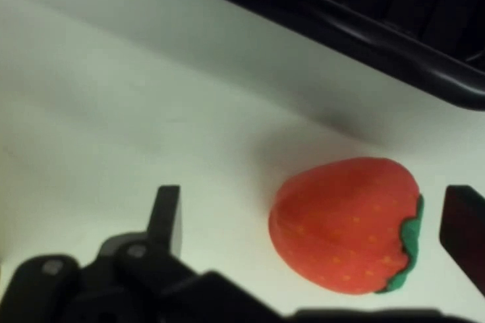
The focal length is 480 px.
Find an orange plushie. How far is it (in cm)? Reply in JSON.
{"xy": [341, 227], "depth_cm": 16.2}
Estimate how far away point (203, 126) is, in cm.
19.6
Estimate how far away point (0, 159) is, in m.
0.195
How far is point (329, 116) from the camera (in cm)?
19.7
